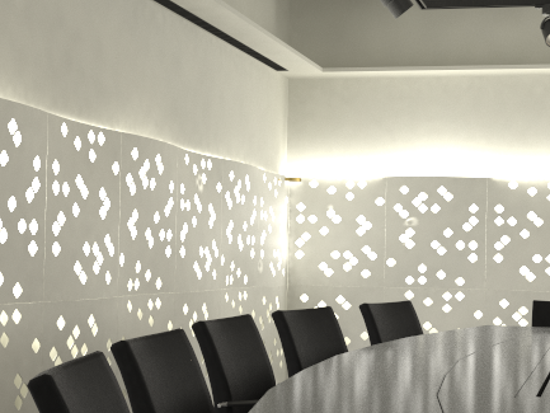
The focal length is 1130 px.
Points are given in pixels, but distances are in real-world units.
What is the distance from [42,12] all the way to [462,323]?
3363mm

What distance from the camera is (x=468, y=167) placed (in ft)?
21.8

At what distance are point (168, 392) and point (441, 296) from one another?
4225 millimetres

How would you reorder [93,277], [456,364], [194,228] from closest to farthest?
[456,364] < [93,277] < [194,228]

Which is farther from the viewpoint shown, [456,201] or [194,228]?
[456,201]

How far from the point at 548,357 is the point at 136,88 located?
7.64 ft

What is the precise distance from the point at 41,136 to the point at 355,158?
10.5 ft

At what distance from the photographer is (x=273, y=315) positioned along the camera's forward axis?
3.64m

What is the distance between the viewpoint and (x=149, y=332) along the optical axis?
4829 mm

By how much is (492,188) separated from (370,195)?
72cm

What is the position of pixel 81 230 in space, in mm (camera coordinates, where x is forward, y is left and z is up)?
(4195, 703, -90)

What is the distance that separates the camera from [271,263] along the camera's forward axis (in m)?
6.67

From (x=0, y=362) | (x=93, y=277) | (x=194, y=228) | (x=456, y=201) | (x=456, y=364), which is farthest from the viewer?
(x=456, y=201)

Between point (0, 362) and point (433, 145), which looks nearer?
point (0, 362)

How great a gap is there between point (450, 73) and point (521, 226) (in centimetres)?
99

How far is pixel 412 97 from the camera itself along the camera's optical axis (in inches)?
266

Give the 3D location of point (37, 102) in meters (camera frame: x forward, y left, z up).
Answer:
(4.02, 0.82, 0.36)

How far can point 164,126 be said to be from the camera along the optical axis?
5.11 metres

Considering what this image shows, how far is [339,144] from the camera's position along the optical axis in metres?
6.87

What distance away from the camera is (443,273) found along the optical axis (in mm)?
6646

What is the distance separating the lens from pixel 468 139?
21.8 ft

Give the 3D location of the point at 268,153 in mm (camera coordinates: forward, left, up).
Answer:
(6606, 34, 310)

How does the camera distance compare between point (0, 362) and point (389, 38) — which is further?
point (389, 38)
